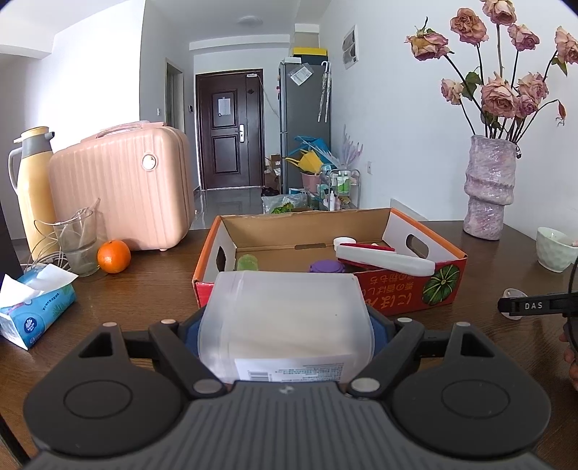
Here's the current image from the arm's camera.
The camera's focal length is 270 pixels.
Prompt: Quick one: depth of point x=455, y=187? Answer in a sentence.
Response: The camera is separated from point x=455, y=187 by 36.7 in.

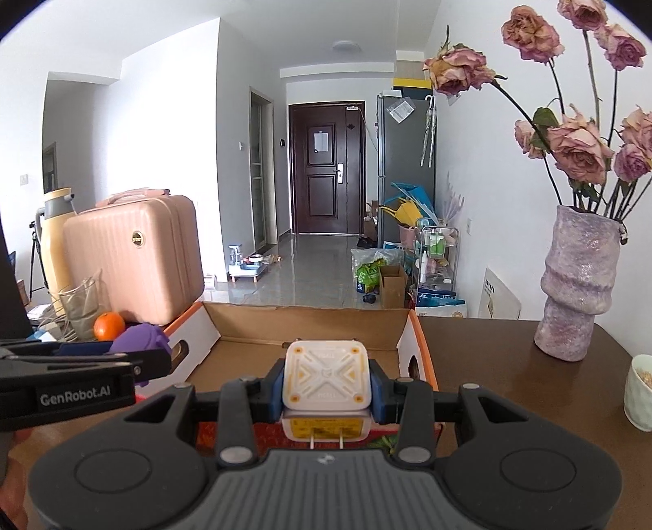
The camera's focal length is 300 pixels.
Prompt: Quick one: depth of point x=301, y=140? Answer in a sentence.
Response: The camera is separated from point x=301, y=140 by 168.8 in.

